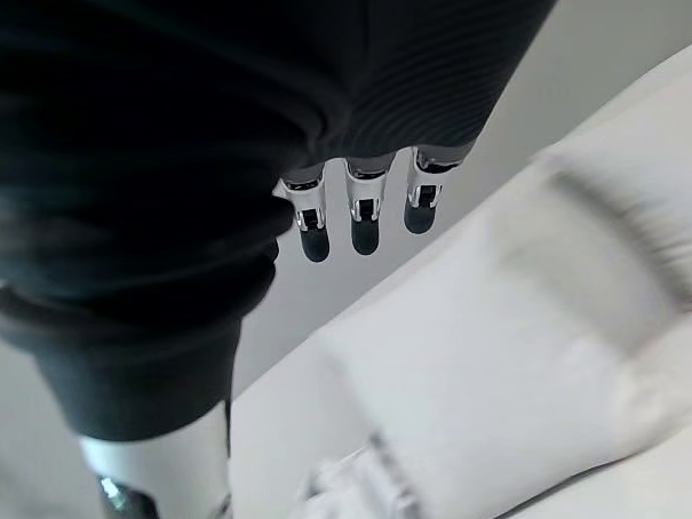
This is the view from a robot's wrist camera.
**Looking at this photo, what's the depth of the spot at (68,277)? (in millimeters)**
44 millimeters from the camera.

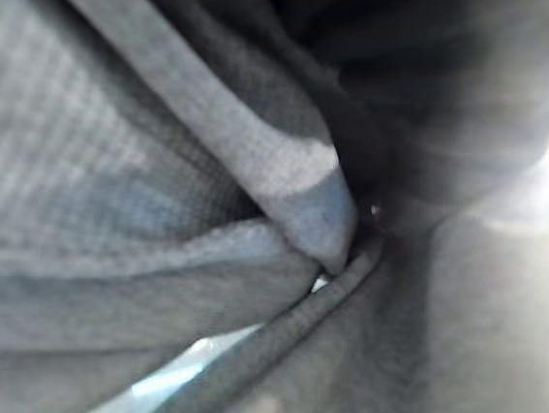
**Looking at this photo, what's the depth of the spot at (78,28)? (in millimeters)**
51 millimeters from the camera.

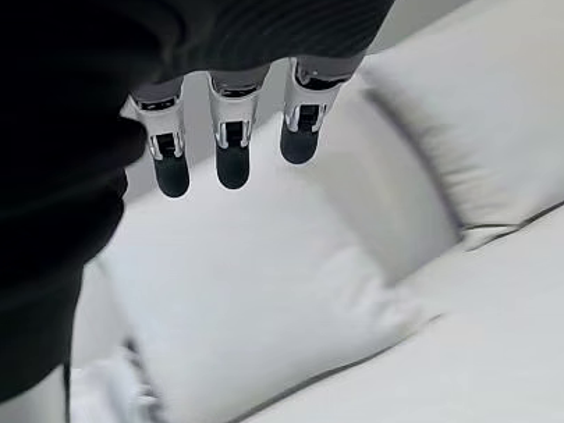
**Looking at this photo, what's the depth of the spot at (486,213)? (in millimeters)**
742 millimeters from the camera.

